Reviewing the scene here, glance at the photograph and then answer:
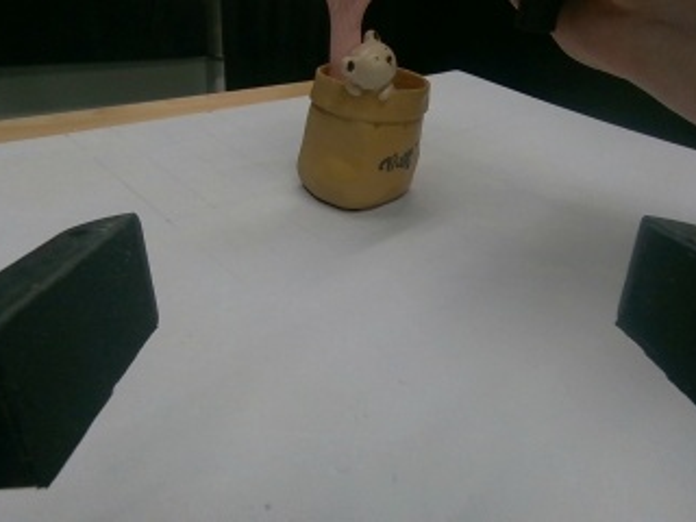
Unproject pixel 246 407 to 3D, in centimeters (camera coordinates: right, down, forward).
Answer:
(-3.8, 5.5, 17.9)

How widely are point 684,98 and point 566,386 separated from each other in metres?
0.153

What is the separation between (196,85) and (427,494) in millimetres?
1923

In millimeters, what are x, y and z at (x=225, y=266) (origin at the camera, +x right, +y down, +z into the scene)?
(-64, 3, 249)

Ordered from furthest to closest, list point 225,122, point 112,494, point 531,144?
1. point 531,144
2. point 225,122
3. point 112,494

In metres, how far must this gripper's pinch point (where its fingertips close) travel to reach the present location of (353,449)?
0.096

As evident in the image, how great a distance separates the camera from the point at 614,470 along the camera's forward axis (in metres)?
0.174

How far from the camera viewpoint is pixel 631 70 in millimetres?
236

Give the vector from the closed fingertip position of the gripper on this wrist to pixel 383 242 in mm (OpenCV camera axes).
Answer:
(13, -7, 178)

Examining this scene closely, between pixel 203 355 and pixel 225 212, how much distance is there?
0.120 metres

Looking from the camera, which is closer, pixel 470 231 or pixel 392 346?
pixel 392 346

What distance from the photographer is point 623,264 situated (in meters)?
0.300

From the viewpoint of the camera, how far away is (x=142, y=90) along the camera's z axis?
5.593 feet

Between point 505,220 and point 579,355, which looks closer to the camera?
point 579,355

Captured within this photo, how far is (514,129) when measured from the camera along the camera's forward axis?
0.507m

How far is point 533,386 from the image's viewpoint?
20.4 centimetres

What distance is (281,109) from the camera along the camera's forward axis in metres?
0.465

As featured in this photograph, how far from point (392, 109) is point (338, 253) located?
9.3 centimetres

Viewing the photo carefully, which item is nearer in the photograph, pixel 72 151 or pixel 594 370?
pixel 594 370

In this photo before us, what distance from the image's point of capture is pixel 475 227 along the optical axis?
1.034 ft

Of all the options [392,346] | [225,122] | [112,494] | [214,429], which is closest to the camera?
[112,494]

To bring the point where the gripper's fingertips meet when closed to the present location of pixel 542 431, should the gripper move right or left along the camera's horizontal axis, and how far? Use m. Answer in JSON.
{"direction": "right", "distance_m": 0.069}

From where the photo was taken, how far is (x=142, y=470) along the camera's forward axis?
15.5 cm

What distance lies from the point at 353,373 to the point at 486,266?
0.121 m

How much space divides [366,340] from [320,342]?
0.069 ft

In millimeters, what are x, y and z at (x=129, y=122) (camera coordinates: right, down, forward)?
(-194, -123, 425)

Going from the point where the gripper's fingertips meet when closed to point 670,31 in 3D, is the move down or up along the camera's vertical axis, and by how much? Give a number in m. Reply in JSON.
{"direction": "up", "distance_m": 0.105}
